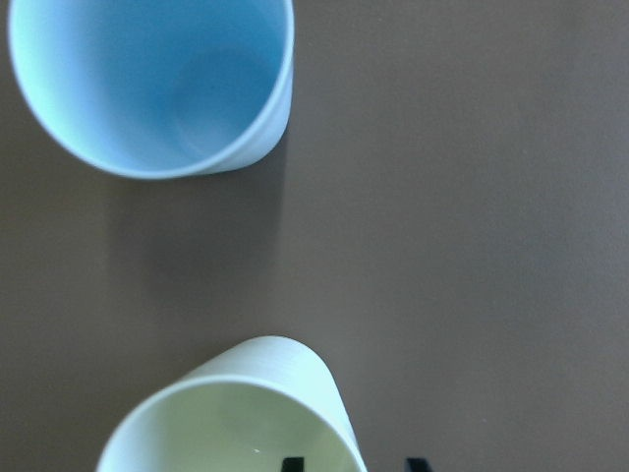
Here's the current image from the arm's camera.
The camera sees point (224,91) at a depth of 8in.
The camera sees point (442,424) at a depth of 8in.
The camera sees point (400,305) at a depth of 8in.
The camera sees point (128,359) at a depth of 8in.
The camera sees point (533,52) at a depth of 8in.
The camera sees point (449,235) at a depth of 8in.
